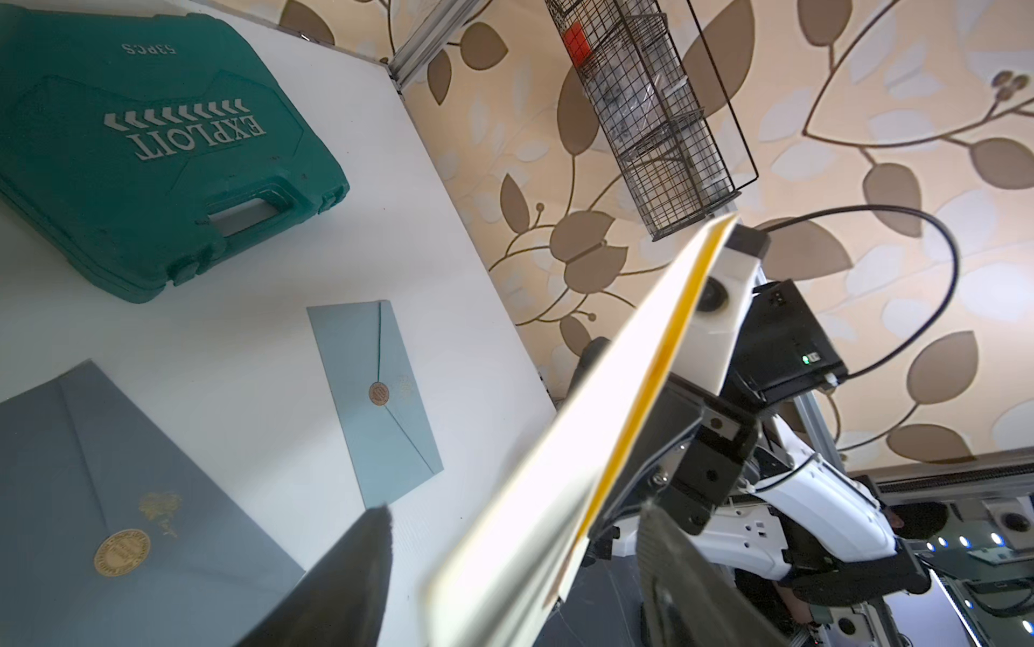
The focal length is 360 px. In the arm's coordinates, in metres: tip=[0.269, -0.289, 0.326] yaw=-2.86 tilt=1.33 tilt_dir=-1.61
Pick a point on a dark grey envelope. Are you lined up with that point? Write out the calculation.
Dark grey envelope: pixel (95, 475)
Going straight down, the gripper lands at: (157, 601)
Error right in the picture: about -0.067 m
Error up in the picture: about 0.059 m
Picture right, in the arm's axes = (cos(yaw), sin(yaw)) = (cos(-2.86), sin(-2.86)) = (-0.961, -0.278)
Picture up, in the arm's axes = (-sin(yaw), cos(yaw)) = (0.278, -0.961)
Move = error right * picture right + error up * picture up = -0.067 * (-0.961, -0.278) + 0.059 * (0.278, -0.961) = (0.081, -0.038) m
Target = tip + move = (0.269, -0.289) + (0.081, -0.038) = (0.350, -0.327) m
Distance to move = sqrt(0.081^2 + (-0.038)^2) = 0.089 m
Lined up (within 0.02 m)? 0.089 >= 0.02, so no
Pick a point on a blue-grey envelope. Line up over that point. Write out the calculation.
Blue-grey envelope: pixel (389, 439)
Going straight down, the gripper lands at: (157, 601)
Error right in the picture: about 0.139 m
Error up in the picture: about 0.150 m
Picture right, in the arm's axes = (cos(yaw), sin(yaw)) = (cos(-2.86), sin(-2.86)) = (-0.961, -0.278)
Picture up, in the arm's axes = (-sin(yaw), cos(yaw)) = (0.278, -0.961)
Move = error right * picture right + error up * picture up = 0.139 * (-0.961, -0.278) + 0.150 * (0.278, -0.961) = (-0.092, -0.183) m
Target = tip + move = (0.269, -0.289) + (-0.092, -0.183) = (0.177, -0.472) m
Distance to move = sqrt((-0.092)^2 + (-0.183)^2) = 0.205 m
Lined up before the move (within 0.02 m)? 0.205 >= 0.02, so no
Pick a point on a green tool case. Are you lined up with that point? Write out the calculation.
Green tool case: pixel (152, 126)
Going straight down, the gripper lands at: (157, 601)
Error right in the picture: about -0.166 m
Error up in the picture: about 0.275 m
Picture right, in the arm's axes = (cos(yaw), sin(yaw)) = (cos(-2.86), sin(-2.86)) = (-0.961, -0.278)
Picture up, in the arm's axes = (-sin(yaw), cos(yaw)) = (0.278, -0.961)
Move = error right * picture right + error up * picture up = -0.166 * (-0.961, -0.278) + 0.275 * (0.278, -0.961) = (0.236, -0.218) m
Target = tip + move = (0.269, -0.289) + (0.236, -0.218) = (0.505, -0.507) m
Distance to move = sqrt(0.236^2 + (-0.218)^2) = 0.321 m
Lined up (within 0.02 m)? 0.321 >= 0.02, so no
